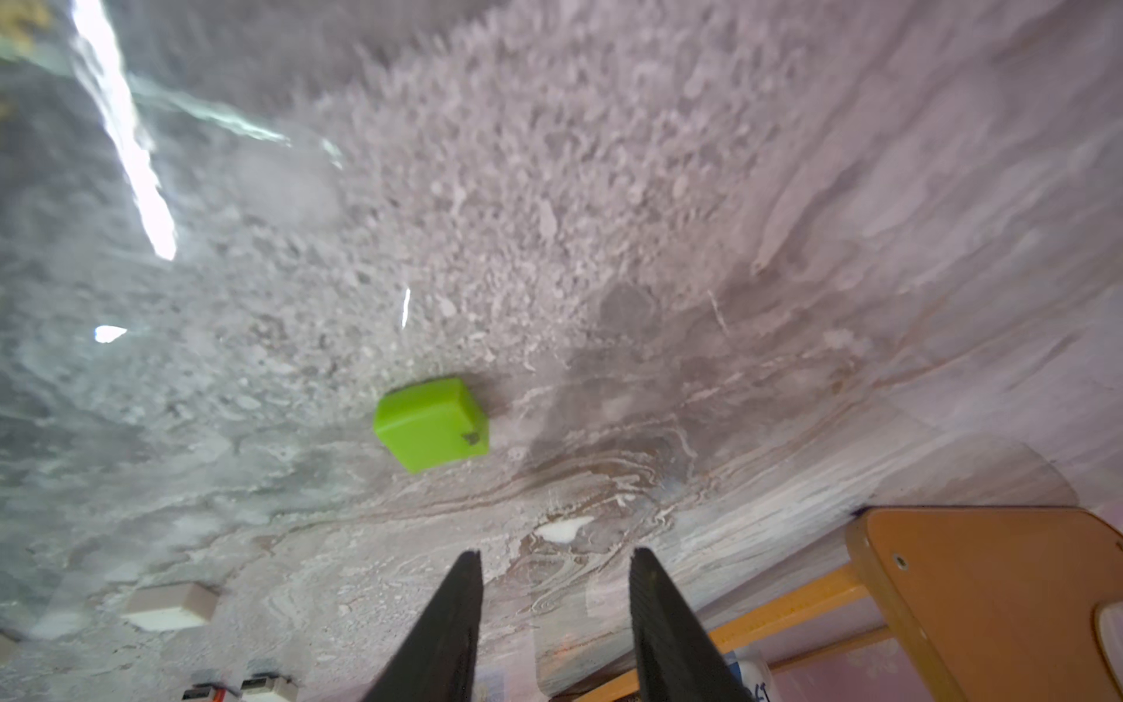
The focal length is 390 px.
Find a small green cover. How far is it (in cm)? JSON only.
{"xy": [430, 422], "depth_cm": 7.7}
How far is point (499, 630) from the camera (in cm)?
22.3
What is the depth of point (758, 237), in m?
0.067
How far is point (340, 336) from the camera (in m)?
0.069
